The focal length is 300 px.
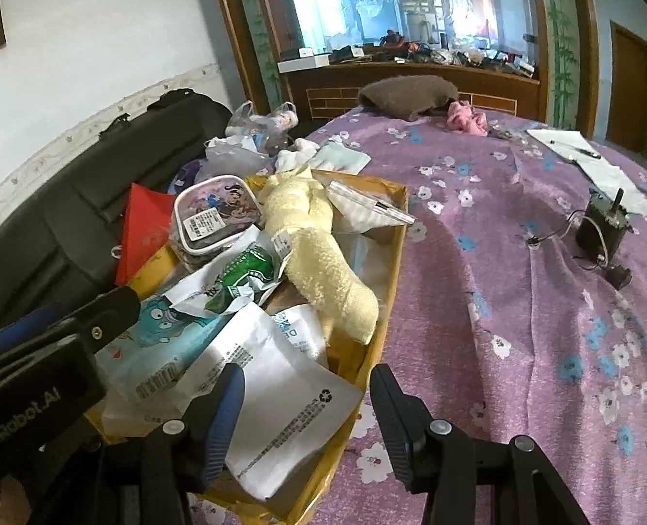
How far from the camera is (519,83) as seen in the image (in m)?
0.838

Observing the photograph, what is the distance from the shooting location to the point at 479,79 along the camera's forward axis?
0.906m

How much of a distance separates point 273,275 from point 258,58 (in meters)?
1.686

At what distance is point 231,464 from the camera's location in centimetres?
10.0

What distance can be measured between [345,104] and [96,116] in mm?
1119

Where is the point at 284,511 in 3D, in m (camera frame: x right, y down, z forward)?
(-0.015, 0.099, 0.088)

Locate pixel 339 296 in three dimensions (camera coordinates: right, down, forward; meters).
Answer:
(0.008, 0.016, 0.143)

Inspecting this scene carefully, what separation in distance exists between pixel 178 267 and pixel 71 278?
83.7cm

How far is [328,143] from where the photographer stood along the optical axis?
0.427 meters

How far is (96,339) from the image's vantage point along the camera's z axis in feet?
0.280

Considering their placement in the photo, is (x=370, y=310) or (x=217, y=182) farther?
(x=217, y=182)

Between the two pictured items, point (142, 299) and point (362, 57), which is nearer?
point (142, 299)

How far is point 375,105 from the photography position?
0.610m

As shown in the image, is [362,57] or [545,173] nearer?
[545,173]

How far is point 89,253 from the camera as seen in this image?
0.776 metres

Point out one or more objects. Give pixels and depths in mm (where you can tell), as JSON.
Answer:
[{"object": "clear cartoon pouch", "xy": [216, 217]}, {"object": "yellow cardboard box", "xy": [395, 236], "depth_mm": 222}, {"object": "brown cloth", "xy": [407, 92], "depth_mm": 551}, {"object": "green-and-white packet", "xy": [238, 275], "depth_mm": 170}, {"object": "yellow towel", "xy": [330, 275], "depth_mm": 149}, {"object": "blue cartoon bag", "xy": [165, 328], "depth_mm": 140}]

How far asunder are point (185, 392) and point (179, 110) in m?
1.366

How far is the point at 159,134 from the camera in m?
1.037
